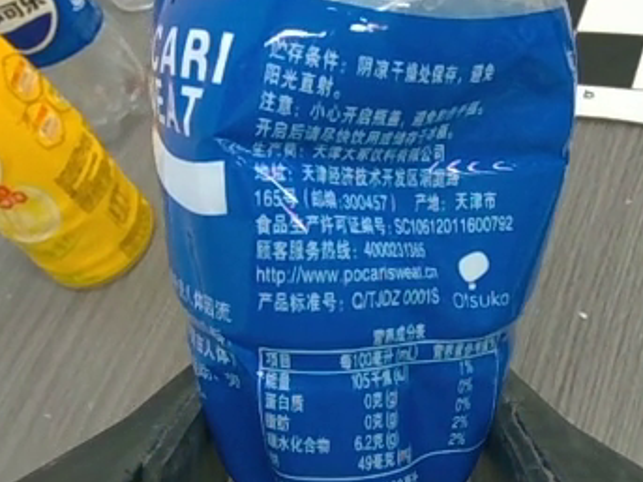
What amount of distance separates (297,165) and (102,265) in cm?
35.8

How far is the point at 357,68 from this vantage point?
0.091 meters

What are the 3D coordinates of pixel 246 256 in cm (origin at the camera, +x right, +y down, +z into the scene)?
(-0.9, 0.2, 9.6)

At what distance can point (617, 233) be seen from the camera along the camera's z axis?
359mm

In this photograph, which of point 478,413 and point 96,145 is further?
point 96,145

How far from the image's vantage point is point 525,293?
109mm

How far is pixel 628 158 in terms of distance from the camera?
14.88 inches

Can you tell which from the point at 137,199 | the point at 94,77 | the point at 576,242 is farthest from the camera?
the point at 94,77

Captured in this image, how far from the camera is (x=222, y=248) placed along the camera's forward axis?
9.7 cm

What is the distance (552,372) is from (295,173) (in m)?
0.267

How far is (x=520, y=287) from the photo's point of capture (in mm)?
107

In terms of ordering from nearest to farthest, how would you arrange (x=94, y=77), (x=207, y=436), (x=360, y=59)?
(x=360, y=59), (x=207, y=436), (x=94, y=77)

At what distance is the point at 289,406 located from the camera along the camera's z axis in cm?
10.0

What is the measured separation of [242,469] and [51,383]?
344 millimetres

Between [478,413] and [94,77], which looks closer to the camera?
[478,413]

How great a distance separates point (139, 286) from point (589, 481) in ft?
1.234

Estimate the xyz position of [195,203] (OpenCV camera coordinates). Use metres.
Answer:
(-0.015, -0.004, 0.097)

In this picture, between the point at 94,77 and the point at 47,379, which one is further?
the point at 94,77

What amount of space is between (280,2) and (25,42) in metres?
0.389

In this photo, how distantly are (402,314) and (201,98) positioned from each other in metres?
0.035

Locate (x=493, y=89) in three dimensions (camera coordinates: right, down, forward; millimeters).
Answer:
(21, -18, 98)

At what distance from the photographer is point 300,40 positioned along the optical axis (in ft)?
0.295

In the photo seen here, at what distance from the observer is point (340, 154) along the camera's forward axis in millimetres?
95
